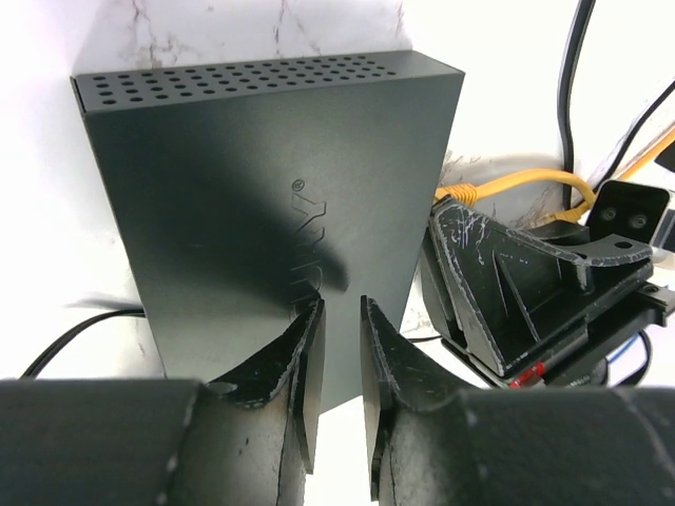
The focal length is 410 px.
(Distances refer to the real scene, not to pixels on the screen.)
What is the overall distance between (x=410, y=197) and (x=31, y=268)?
0.379 ft

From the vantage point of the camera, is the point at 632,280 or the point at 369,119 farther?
the point at 632,280

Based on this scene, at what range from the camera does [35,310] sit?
0.12 m

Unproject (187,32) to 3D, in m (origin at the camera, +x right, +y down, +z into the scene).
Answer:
(-0.038, -0.054, 0.100)

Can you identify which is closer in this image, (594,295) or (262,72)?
(262,72)

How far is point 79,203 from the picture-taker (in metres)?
0.11

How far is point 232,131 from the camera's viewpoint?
9.2cm

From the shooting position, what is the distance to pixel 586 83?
0.657 feet

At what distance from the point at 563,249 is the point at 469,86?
96mm

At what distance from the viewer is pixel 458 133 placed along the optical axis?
0.17 meters

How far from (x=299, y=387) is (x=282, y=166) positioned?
0.184 ft

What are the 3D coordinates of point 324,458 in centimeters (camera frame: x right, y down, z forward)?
(-1.5, 16.0, 32.3)

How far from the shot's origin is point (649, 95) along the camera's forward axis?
0.24 m

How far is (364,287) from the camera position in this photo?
0.16 metres

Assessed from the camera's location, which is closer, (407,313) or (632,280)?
(632,280)

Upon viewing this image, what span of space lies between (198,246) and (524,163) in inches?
6.96

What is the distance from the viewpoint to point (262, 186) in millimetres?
105

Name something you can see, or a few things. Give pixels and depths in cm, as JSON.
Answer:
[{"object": "box", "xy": [264, 200], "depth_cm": 10.8}]
